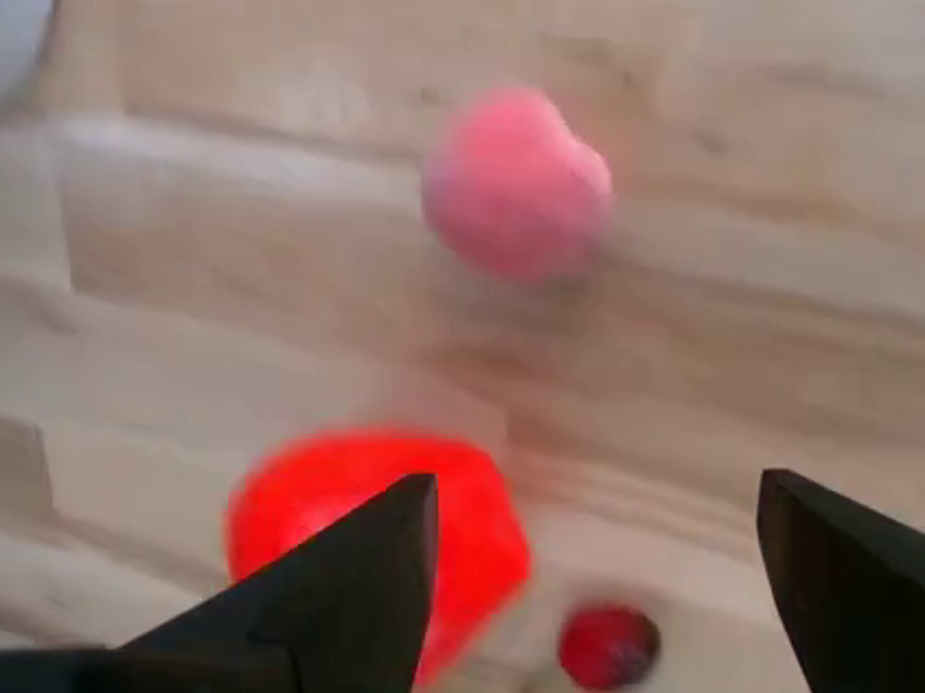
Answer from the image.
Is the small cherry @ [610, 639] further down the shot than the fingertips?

Yes.

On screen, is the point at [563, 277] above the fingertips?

Yes.

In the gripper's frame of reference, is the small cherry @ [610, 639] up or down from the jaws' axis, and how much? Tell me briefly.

Go 56 millimetres down.

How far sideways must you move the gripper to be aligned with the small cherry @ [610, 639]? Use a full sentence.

Measured sideways from the fingers, the position of the small cherry @ [610, 639] is 6 millimetres right.

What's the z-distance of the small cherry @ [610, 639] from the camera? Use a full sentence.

The camera sees the small cherry @ [610, 639] at a depth of 161 millimetres.

